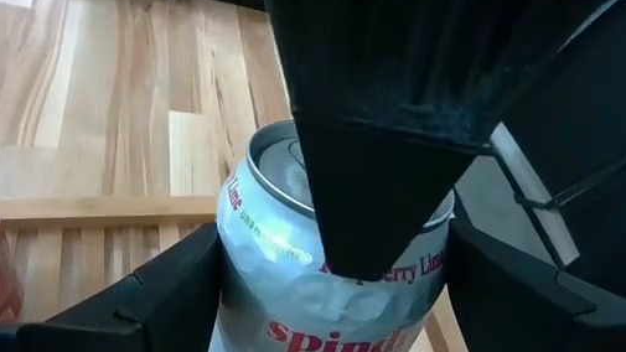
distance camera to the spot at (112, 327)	5 centimeters.
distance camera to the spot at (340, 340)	9 centimeters.
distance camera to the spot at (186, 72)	42 centimeters.
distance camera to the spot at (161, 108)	38 centimeters.
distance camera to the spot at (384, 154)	7 centimeters.
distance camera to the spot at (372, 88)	6 centimeters.
